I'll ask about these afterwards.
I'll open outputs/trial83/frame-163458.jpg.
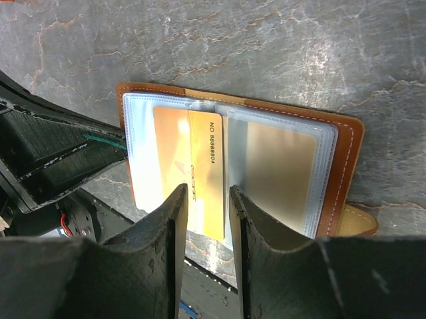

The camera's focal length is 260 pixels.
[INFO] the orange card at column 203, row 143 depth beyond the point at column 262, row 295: 8.7 cm
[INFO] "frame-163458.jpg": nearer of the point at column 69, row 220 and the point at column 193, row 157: the point at column 193, row 157
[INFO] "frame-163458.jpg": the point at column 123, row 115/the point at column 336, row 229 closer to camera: the point at column 336, row 229
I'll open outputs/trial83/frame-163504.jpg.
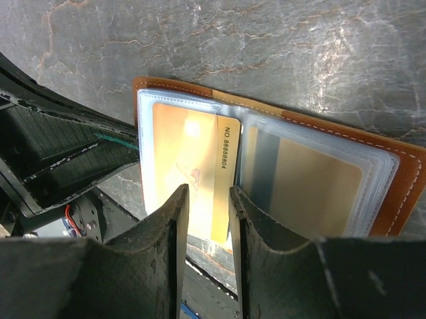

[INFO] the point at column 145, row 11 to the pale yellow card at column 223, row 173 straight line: 11.0 cm
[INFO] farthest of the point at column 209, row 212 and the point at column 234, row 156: the point at column 209, row 212
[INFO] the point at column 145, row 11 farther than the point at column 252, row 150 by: 2.6 cm
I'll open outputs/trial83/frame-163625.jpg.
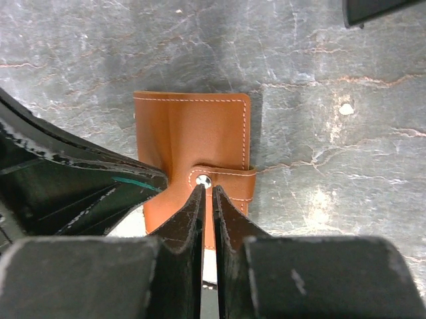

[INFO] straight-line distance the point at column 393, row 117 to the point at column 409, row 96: 1.2 cm
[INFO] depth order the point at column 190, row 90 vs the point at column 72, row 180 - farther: the point at column 190, row 90
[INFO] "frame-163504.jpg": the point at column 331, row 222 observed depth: 11.3 cm
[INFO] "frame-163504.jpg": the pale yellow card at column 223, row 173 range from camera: 14.9 cm
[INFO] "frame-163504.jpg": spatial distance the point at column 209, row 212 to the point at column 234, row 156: 4.5 cm
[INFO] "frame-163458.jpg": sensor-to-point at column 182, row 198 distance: 12.5 cm
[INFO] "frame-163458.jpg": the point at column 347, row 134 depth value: 11.0 cm
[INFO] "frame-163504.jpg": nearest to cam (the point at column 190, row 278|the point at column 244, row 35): the point at column 244, row 35
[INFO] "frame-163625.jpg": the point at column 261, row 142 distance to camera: 16.5 cm
